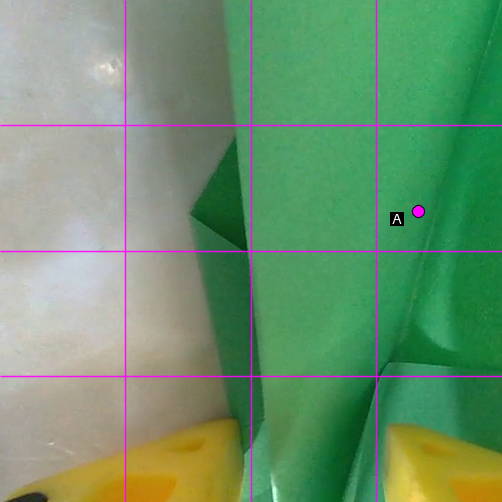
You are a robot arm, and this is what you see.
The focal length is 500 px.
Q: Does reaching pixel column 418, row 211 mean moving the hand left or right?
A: right
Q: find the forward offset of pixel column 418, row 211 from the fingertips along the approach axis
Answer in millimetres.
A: 11 mm
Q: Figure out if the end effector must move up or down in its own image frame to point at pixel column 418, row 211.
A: up
